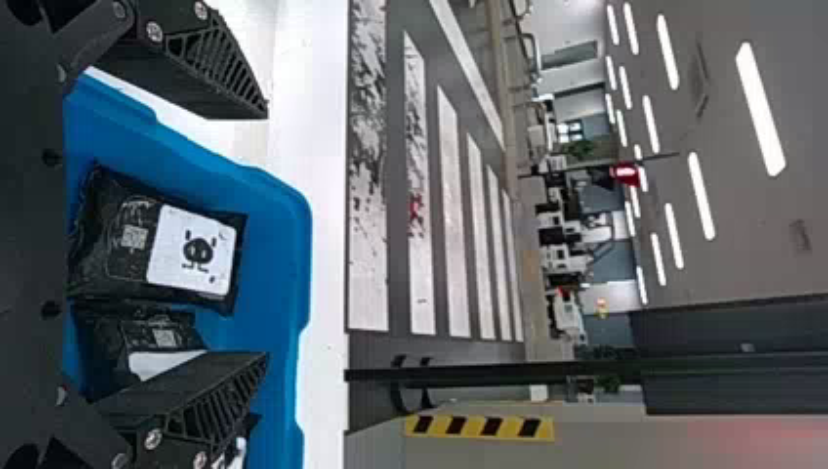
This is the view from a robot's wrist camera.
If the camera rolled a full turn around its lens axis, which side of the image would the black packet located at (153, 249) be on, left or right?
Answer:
left
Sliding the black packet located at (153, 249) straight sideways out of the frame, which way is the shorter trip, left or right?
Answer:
left
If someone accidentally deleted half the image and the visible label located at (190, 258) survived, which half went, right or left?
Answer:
right
